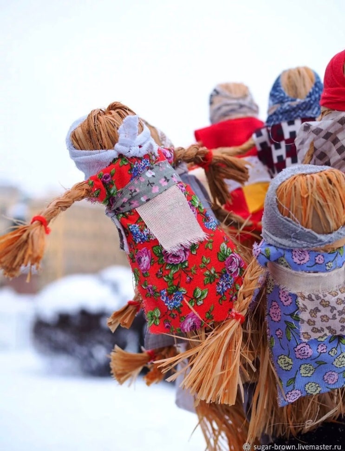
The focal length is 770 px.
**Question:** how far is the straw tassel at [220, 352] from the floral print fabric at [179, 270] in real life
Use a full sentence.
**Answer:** From the floral print fabric at [179, 270] to the straw tassel at [220, 352] it is 6.5 cm.

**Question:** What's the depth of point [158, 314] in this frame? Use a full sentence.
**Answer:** Point [158, 314] sits 54.3 cm from the camera.

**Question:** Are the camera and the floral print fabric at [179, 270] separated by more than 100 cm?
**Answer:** no

